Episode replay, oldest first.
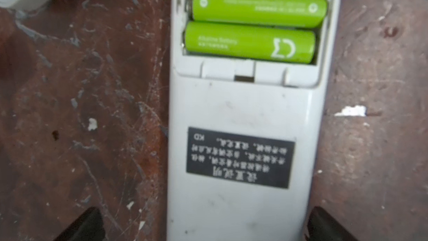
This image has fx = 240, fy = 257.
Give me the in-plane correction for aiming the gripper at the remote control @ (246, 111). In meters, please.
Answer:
0.014 metres to the right and 0.045 metres up to line up with the remote control @ (246, 111).
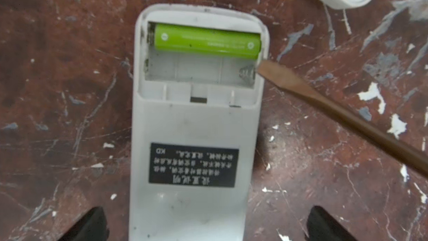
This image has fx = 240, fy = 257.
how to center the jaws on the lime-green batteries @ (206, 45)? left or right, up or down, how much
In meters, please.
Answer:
Move the gripper 0.001 metres to the right and 0.060 metres up.
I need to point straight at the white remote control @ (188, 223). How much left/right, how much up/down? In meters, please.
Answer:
Shift 0.007 metres to the left and 0.010 metres down.
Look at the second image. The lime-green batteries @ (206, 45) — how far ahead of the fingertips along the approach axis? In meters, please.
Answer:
0.029 metres ahead.
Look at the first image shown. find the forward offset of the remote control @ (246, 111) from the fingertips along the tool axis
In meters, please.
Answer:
0.006 metres from the fingertips.
